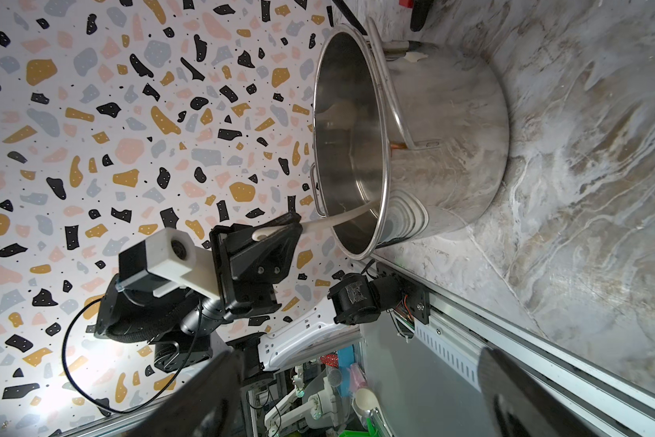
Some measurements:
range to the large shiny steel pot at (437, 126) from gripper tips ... 22.1 cm
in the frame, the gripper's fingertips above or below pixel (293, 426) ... above
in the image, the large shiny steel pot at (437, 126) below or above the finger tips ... above
